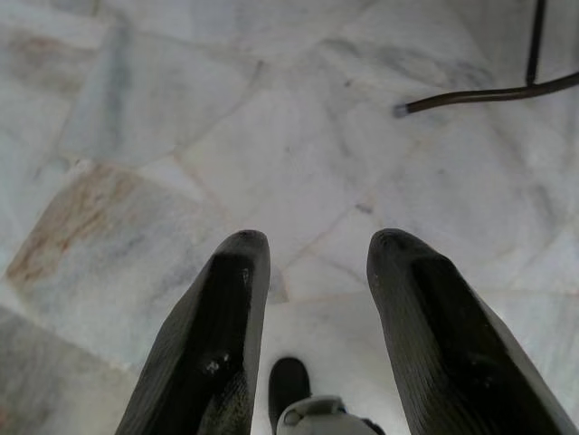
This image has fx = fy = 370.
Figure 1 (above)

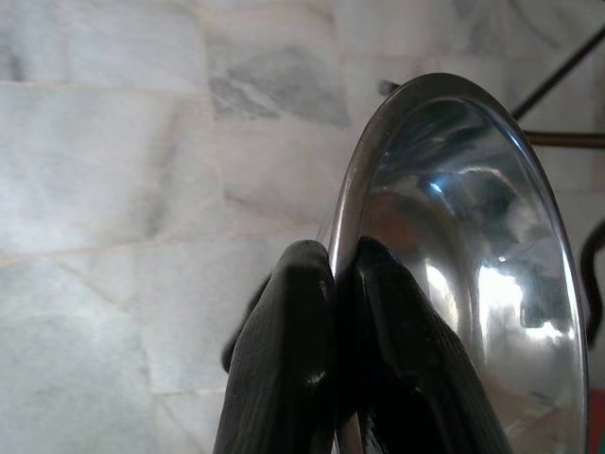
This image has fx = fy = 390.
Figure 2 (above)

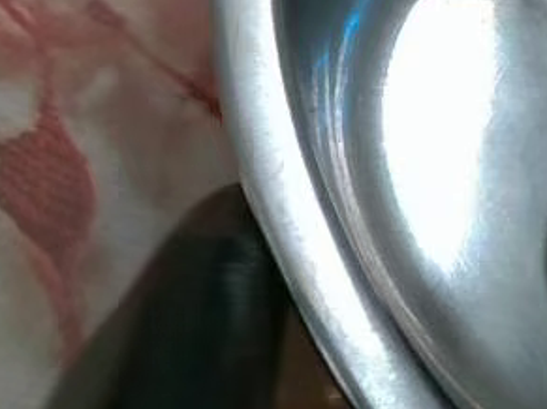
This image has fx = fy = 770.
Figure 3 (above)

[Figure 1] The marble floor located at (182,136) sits 0.774 metres from the camera.
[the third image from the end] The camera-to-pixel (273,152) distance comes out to 0.761 metres.
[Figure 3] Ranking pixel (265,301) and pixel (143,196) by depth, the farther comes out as pixel (143,196).
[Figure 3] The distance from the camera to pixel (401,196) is 0.128 metres.
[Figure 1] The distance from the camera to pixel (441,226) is 0.727 metres.
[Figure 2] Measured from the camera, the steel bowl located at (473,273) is 0.201 metres away.
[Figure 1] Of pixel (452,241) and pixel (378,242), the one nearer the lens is pixel (378,242).
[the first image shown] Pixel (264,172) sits 0.746 metres from the camera.
